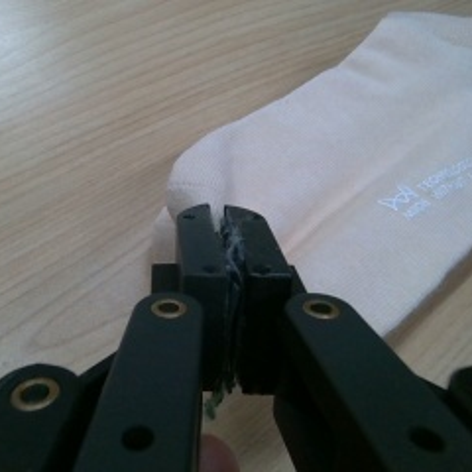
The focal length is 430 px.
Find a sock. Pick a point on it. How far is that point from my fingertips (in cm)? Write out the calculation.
Where the fingertips would meet: pixel (211, 264), depth ≈ 11.4 cm
Sock: pixel (421, 142), depth ≈ 14.6 cm
Ahead = object depth - fingertip depth = 14.6 - 11.4 = 3.2 cm
Right of the fingertips ≈ 7.5 cm
Down from the fingertips ≈ -4.0 cm
Distance = √(ahead² + right² + down²) = √(3.2² + 7.5² + (-4.0)²) = 9.1 cm
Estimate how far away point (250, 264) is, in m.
0.081
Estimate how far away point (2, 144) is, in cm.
15.9
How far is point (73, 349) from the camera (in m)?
0.125
